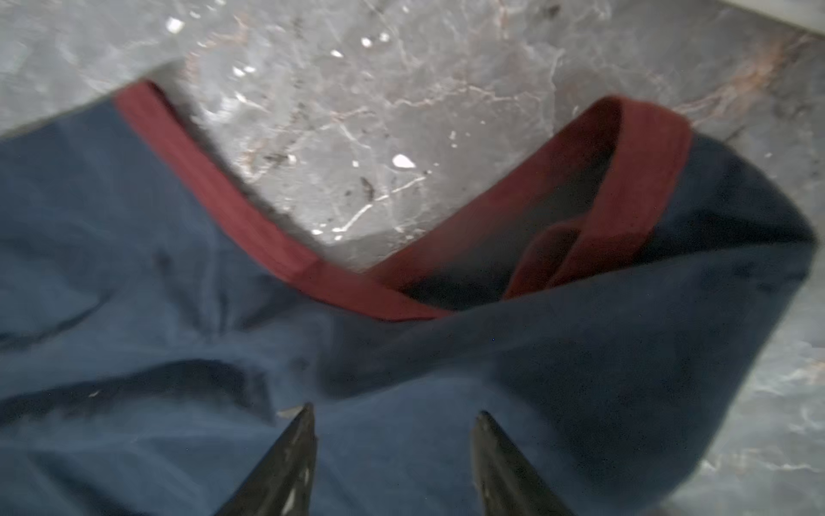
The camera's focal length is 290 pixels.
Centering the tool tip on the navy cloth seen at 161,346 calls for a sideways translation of 116 mm left.
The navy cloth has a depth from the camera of 144 mm.
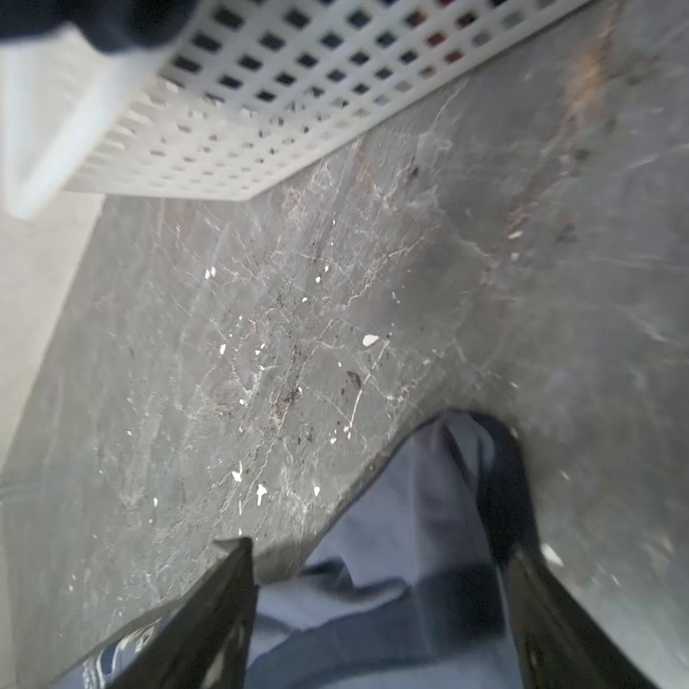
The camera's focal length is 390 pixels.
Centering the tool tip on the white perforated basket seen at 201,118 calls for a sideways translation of 64 mm left.
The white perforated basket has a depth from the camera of 139 mm.
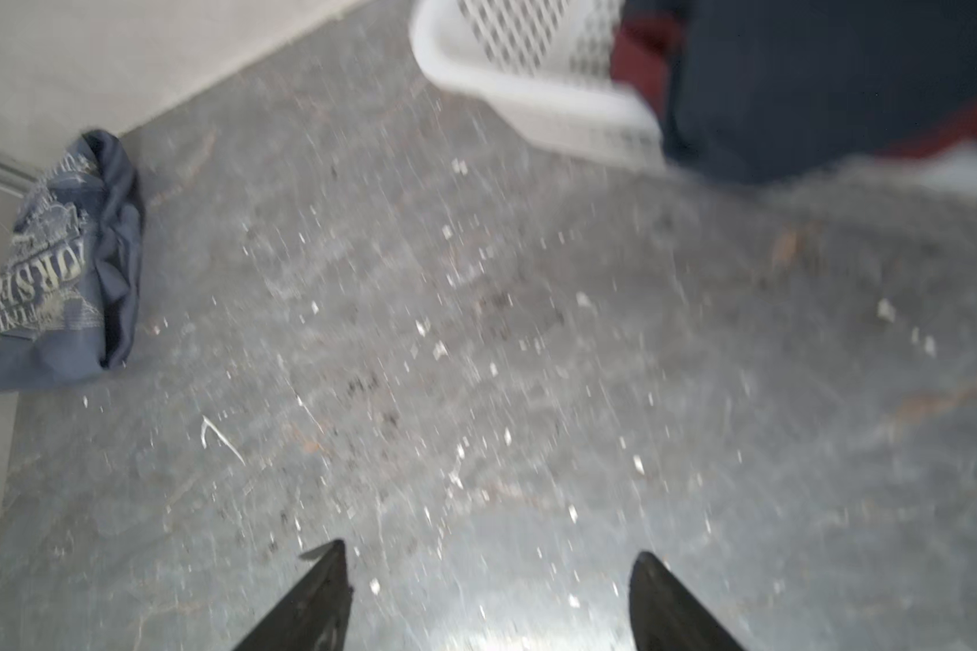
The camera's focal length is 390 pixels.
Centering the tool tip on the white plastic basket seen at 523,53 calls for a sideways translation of 24 mm right.
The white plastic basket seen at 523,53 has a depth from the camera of 267 mm.
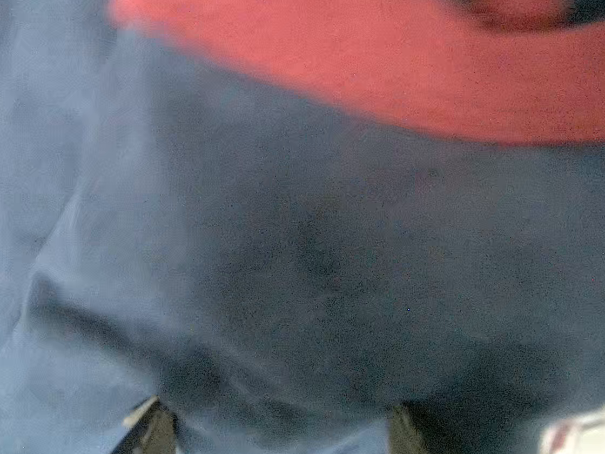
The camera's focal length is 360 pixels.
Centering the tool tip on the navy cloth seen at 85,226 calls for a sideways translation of 46 mm left.
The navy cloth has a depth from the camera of 85 mm.
